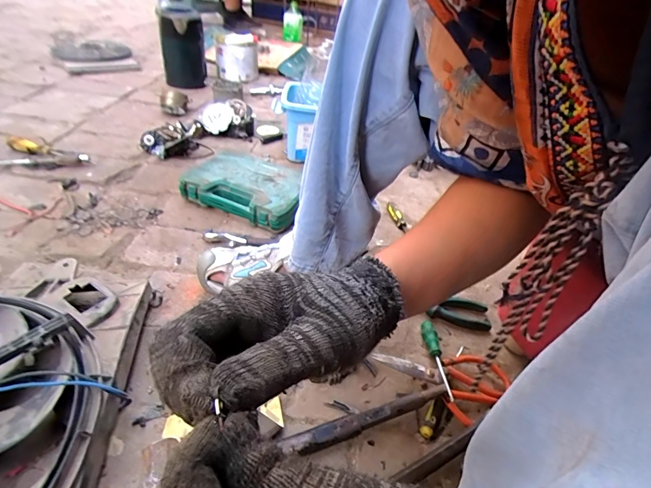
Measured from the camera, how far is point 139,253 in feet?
2.19

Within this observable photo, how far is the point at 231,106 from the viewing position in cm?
107.9

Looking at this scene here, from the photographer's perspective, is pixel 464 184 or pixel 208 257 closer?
pixel 464 184

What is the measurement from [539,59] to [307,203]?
28.5 cm

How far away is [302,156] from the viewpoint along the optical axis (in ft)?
3.17

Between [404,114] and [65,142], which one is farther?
[65,142]

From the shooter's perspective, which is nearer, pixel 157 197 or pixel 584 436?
pixel 584 436

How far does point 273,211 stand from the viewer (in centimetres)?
71.5

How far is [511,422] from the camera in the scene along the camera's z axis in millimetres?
201

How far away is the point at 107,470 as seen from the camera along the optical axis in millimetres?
392

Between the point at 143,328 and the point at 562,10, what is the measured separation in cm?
55.6

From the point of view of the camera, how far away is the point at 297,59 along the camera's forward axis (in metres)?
1.62

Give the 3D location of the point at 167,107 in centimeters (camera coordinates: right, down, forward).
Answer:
(-47.7, -41.1, 111.9)

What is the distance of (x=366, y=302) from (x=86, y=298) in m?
0.52

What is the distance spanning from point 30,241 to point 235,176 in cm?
39.3

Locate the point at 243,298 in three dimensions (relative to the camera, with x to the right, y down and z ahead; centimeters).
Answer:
(-4.3, 2.8, 19.4)

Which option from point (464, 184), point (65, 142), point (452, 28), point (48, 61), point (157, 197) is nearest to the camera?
point (452, 28)

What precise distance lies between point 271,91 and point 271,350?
1.40m

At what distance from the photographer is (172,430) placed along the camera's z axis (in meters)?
0.43

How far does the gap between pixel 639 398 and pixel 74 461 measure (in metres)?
0.43

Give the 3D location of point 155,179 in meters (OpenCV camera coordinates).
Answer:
(-0.399, -0.150, 0.871)

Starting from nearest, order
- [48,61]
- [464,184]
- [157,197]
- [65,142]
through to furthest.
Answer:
[464,184] → [157,197] → [65,142] → [48,61]

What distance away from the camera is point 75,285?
52.7 centimetres
